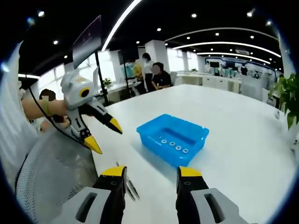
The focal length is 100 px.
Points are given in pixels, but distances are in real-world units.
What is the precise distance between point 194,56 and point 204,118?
6.816m

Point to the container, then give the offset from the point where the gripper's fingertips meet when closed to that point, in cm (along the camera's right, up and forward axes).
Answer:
(173,137), offset (6.8, 0.7, 17.4)

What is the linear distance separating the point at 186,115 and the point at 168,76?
1854 millimetres

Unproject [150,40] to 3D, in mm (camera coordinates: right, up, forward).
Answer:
(-29, 3610, 3441)

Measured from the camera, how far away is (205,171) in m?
0.178

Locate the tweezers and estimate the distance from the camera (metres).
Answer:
(131, 189), 0.168 metres

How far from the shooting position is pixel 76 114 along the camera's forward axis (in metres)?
0.185

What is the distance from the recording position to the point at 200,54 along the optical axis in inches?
201.27

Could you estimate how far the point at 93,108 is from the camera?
0.225 meters

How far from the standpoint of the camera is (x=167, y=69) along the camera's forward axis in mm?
4046

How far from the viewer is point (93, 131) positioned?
406 millimetres

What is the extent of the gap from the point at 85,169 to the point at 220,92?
3.465 ft

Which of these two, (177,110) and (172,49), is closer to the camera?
(177,110)

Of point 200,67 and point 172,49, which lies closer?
point 172,49

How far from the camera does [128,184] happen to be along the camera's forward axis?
17.9cm

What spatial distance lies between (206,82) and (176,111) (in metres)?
2.498

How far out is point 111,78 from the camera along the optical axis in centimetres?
378.5

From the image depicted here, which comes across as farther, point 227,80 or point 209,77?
point 209,77

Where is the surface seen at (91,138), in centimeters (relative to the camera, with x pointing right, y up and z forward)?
(-12.5, -4.0, 18.0)
